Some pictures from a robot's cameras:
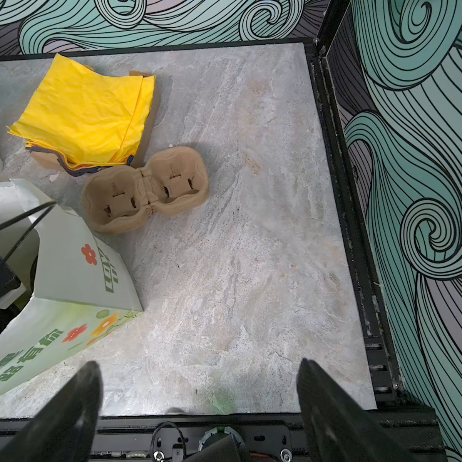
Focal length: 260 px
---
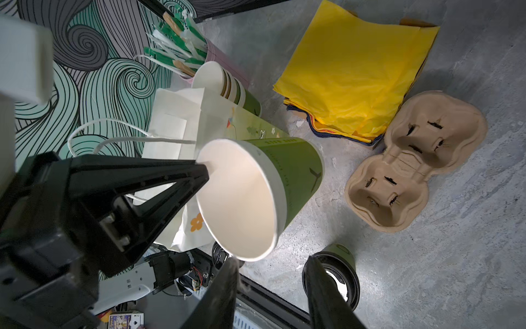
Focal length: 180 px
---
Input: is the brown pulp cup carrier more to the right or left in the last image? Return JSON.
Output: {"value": "right"}
